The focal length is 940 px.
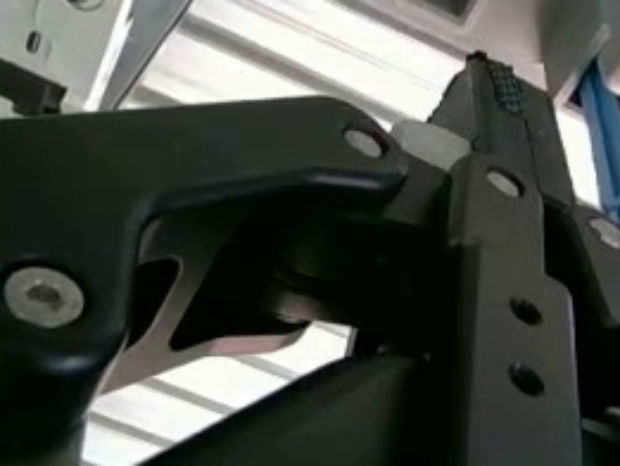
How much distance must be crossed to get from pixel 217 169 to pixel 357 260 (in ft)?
0.072

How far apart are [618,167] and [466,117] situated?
147 millimetres

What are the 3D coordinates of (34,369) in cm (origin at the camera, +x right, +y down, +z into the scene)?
(-2.0, 1.0, 7.2)

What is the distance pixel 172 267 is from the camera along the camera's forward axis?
9.9cm

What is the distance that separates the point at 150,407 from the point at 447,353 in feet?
1.426

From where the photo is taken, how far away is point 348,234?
10.9cm

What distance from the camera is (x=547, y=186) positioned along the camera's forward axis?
125 mm

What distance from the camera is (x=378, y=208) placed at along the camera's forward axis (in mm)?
110

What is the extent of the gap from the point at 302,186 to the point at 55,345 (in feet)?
0.122

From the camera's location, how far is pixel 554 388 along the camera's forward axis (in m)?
0.083

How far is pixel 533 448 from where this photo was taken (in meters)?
0.075

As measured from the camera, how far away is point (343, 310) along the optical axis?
0.113 m

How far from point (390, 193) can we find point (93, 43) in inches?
4.48

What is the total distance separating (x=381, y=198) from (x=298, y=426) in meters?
0.037

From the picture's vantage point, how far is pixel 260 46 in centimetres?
38.8

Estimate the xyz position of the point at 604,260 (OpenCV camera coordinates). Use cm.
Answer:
(3.7, 0.3, 11.4)

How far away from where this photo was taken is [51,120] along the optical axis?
0.095 m

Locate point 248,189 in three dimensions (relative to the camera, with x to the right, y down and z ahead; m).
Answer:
(-0.006, -0.005, 0.098)
